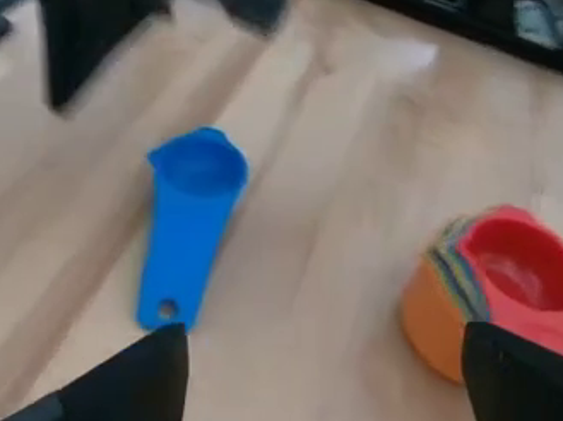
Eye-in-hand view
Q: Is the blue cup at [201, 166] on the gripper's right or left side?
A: Left.
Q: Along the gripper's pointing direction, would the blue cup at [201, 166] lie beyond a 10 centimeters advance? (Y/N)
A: Y.
